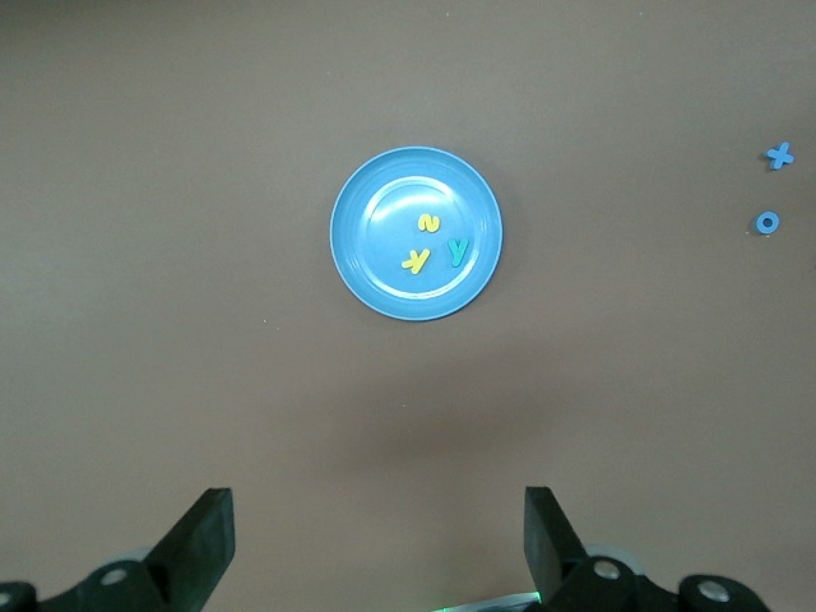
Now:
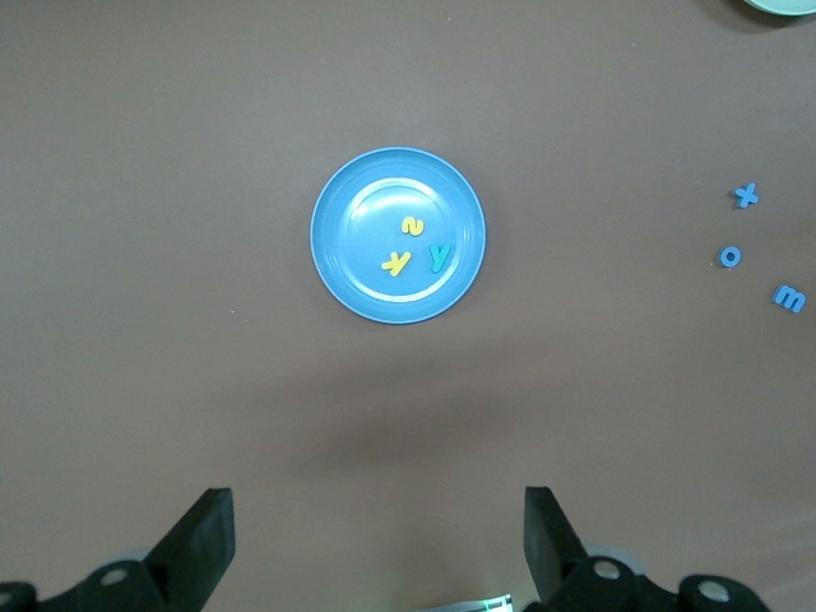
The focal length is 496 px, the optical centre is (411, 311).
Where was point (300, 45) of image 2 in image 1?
[306, 58]
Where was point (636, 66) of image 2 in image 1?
[646, 36]
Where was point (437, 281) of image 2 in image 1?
[458, 275]
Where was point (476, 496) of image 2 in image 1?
[515, 488]
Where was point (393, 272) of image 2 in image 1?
[413, 270]
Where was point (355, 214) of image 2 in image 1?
[372, 216]
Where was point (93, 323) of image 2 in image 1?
[139, 340]
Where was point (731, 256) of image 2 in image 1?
[768, 222]
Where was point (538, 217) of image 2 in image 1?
[556, 201]
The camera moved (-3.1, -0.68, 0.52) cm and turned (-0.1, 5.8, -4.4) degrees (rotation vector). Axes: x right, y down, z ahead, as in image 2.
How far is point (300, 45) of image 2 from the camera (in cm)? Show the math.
Same point in image 1: (306, 58)
Lens distortion: small
With the camera's turn undone = (306, 58) rotated by (0.1, -5.8, 4.4) degrees = (273, 41)
Parallax in x = 273 - 300 = -27 px
Pixels from centre = 273 - 411 = -138 px
Depth = (focal length × move right - pixels from centre × move ahead) / parallax = (496 × (-3.1) - (-138) × 0.52) / (-27) = (-1537.6 - (-71.76)) / (-27) = -1465.84 / (-27) = 54.3 cm
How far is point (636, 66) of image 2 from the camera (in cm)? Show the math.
Same point in image 1: (646, 36)
Lens distortion: small
With the camera's turn undone = (646, 36) rotated by (0.1, -5.8, 4.4) degrees = (607, 63)
Parallax in x = 607 - 636 = -29 px
Pixels from centre = 607 - 411 = 196 px
Depth = (focal length × move right - pixels from centre × move ahead) / parallax = (496 × (-3.1) - 196 × 0.52) / (-29) = (-1537.6 - 101.92) / (-29) = -1639.52 / (-29) = 56.5 cm
